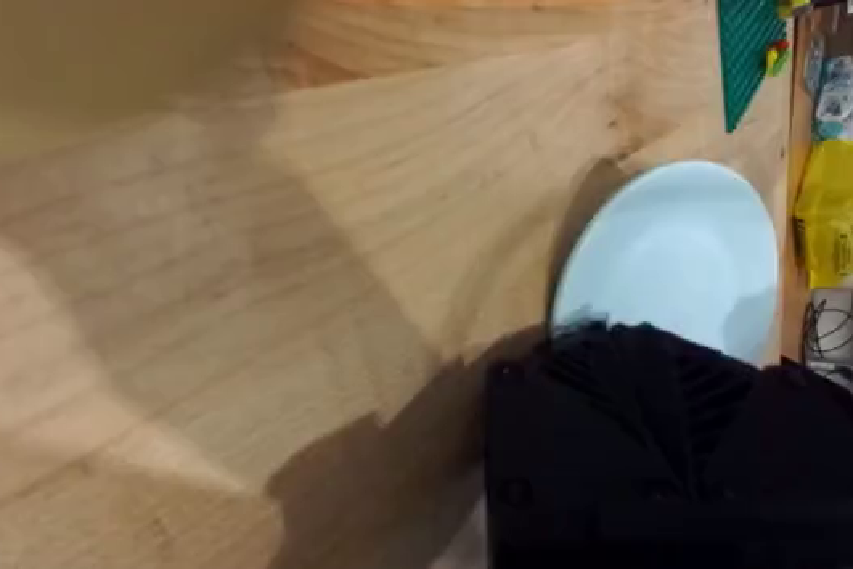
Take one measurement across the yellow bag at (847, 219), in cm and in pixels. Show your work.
Physical size ≈ 35.4 cm
Opposite edges: (842, 141), (851, 271)
Apparent size = sqrt((851 - 842)^2 + (271 - 141)^2) = 130 px
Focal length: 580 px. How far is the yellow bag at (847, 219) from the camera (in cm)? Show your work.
Distance = focal length * physical size / apparent size = 580 * 35.4 / 130 = 157.9 cm
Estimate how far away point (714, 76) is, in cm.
32.1
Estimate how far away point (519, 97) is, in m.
0.170
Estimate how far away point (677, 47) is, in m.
0.271
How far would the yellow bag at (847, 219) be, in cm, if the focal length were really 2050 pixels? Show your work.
Distance = focal length * physical size / apparent size = 2050 * 35.4 / 130 = 558.2 cm
